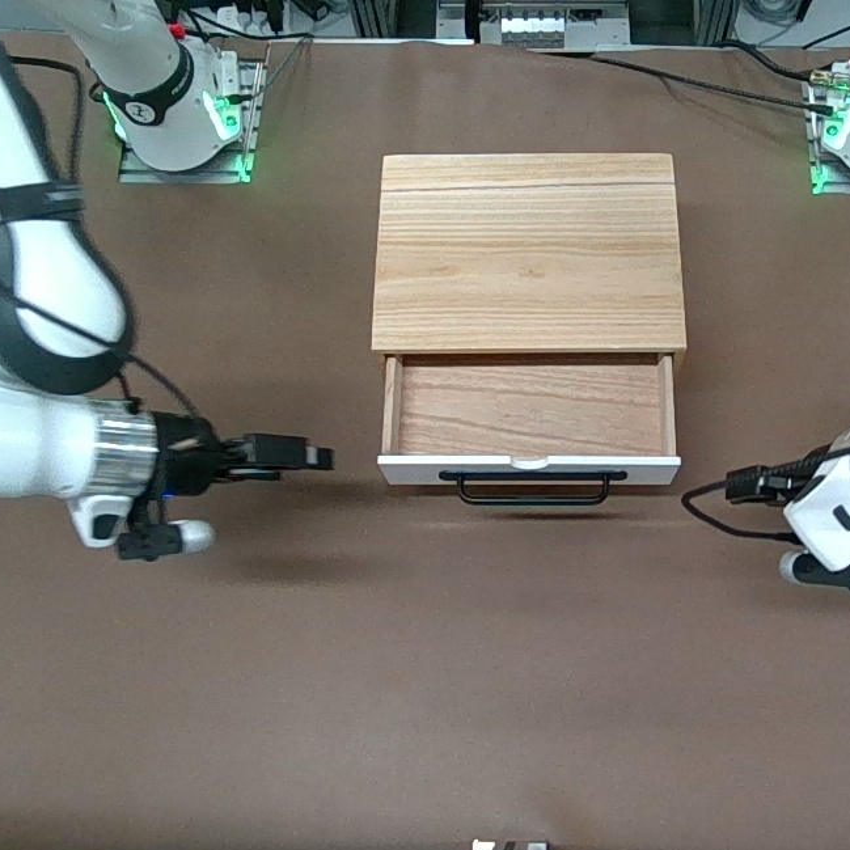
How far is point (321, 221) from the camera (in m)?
1.245
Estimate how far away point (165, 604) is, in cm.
106.4
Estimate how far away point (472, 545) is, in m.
1.086
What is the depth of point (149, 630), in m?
1.053
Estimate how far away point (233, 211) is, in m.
1.250
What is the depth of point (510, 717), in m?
1.018
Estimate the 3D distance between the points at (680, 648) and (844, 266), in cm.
59.7
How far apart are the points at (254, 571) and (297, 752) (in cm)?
22.8
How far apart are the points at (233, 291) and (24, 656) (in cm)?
54.5
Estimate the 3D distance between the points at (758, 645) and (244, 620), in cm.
63.5
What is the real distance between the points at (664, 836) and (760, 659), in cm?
23.6
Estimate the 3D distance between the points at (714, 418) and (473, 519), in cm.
34.9
